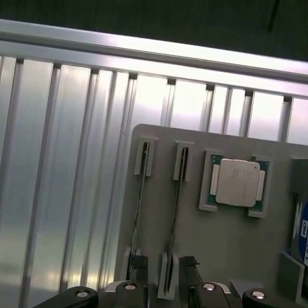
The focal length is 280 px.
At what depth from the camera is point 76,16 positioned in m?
1.104

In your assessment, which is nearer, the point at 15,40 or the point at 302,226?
the point at 302,226

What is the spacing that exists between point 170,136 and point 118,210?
0.092 meters

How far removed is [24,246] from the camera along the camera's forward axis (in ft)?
0.924

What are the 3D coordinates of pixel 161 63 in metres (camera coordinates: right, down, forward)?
(0.007, -0.092, 0.288)

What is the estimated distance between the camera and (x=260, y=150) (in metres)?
0.276

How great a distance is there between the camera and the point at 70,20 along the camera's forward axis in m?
1.103

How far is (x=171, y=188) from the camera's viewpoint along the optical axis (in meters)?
0.273

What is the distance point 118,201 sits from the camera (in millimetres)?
283

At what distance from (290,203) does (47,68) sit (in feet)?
0.921

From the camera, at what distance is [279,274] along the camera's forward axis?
0.267m

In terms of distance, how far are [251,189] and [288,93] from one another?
0.107 metres

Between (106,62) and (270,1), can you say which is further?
(270,1)

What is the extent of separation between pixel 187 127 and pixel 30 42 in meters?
0.189

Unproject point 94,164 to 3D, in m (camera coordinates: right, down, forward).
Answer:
(-0.061, 0.011, 0.284)

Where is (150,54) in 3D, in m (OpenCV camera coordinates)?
(-0.003, -0.102, 0.287)

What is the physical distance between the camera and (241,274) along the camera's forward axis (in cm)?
27.1

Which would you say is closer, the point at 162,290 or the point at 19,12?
the point at 162,290

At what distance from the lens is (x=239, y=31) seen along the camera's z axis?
3.667 ft

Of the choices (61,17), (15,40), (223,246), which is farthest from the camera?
(61,17)

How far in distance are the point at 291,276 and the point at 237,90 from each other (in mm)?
184

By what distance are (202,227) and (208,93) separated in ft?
0.446

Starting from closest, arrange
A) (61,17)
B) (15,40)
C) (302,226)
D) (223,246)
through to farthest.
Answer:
(302,226)
(223,246)
(15,40)
(61,17)
